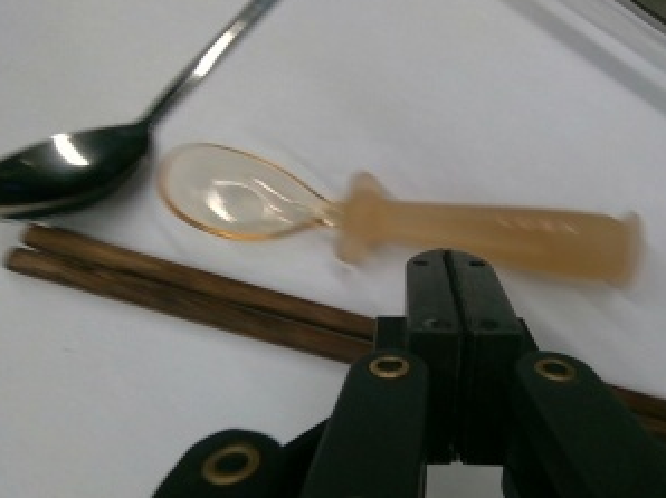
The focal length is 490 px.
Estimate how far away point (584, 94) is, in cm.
16.1
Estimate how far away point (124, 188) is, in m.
0.149
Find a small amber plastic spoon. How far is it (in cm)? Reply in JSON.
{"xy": [229, 190], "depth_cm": 14.6}
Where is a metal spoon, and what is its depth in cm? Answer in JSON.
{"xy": [52, 179], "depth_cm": 12.9}
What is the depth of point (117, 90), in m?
0.163
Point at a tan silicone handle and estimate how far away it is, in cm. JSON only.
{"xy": [577, 246], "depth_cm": 12.4}
